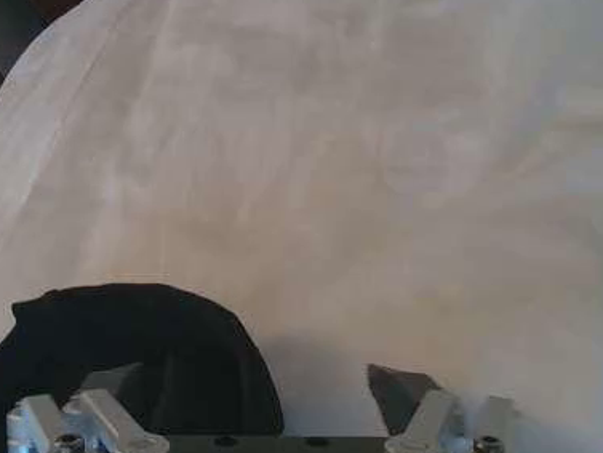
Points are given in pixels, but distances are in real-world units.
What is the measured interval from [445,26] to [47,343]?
0.29m

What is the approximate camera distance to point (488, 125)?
0.31m

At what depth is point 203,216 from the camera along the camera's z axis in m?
0.38

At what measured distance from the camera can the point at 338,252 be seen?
11.95 inches

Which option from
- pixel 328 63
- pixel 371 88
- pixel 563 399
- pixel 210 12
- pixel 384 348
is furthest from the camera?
pixel 210 12

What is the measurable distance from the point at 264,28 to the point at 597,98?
327mm

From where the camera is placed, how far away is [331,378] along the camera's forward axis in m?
0.25

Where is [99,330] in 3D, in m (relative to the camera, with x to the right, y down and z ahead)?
(-0.094, 0.049, 0.282)

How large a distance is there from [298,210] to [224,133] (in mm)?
127

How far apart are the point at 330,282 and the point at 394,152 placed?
0.08 meters

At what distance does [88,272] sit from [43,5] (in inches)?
102.88

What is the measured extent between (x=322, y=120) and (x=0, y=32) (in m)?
2.62

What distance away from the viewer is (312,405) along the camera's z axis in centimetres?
25.0

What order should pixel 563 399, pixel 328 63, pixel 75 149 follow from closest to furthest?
pixel 563 399
pixel 328 63
pixel 75 149

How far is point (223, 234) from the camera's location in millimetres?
359

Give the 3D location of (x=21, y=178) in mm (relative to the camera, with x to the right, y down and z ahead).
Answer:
(-288, -50, 615)

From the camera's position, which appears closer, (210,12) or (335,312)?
(335,312)

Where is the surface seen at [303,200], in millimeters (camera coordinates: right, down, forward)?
(0, -14, 345)

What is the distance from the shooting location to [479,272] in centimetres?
25.4

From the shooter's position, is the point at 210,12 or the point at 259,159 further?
the point at 210,12

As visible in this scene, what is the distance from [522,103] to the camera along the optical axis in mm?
307

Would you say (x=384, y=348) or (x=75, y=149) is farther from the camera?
(x=75, y=149)

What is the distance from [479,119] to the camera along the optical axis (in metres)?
0.32
